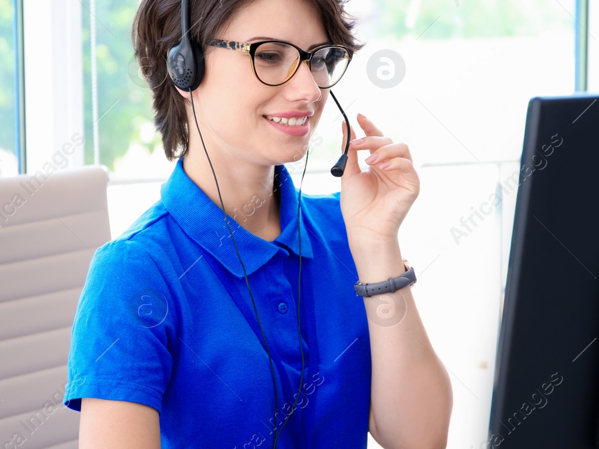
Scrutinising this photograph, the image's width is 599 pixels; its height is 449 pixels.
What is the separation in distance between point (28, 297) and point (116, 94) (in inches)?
34.8

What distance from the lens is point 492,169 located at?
2614mm

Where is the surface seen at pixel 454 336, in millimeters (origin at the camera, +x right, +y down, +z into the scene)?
(540, 389, 2728)

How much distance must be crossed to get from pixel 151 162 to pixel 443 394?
1316 millimetres

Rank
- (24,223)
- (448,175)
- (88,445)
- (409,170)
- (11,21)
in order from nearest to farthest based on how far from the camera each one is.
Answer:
1. (88,445)
2. (409,170)
3. (24,223)
4. (11,21)
5. (448,175)

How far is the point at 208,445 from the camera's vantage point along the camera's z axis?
1.03 m

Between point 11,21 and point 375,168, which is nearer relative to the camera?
point 375,168

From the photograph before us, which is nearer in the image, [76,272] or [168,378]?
[168,378]

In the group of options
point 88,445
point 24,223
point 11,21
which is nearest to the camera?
point 88,445

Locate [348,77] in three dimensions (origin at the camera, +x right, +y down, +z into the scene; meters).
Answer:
(0.15, -0.46, 2.36)

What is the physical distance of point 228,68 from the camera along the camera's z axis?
1.07 meters

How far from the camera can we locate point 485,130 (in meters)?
2.56

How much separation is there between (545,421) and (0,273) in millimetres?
1023

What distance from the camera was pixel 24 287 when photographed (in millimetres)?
1344

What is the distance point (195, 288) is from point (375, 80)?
1.47 m

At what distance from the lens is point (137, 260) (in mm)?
1020

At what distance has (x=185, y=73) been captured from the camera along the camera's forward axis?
1.08 metres

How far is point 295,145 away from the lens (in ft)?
3.58

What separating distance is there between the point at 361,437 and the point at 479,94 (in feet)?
5.39

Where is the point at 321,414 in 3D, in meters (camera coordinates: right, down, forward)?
(0.03, 0.27, 1.11)

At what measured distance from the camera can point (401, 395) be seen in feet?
3.70

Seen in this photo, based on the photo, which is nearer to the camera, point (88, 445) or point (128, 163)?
point (88, 445)

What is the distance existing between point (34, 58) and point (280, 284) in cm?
119
